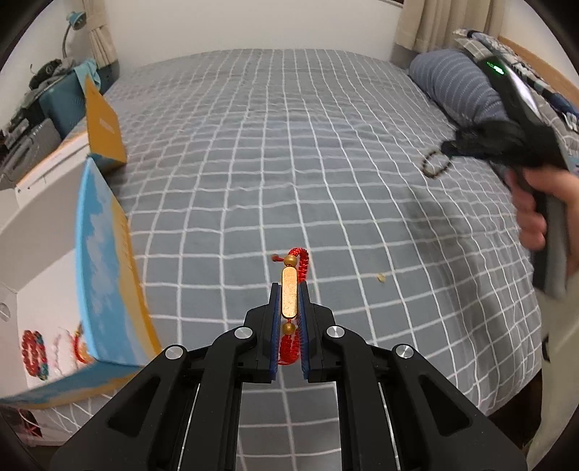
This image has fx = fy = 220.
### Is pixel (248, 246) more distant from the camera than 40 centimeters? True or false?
False

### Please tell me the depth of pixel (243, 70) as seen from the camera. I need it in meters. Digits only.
0.654

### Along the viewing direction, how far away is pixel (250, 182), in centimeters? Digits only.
32.0

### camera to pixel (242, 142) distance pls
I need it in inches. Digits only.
15.2

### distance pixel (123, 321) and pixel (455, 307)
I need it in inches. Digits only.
14.4

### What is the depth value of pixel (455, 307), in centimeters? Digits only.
22.1

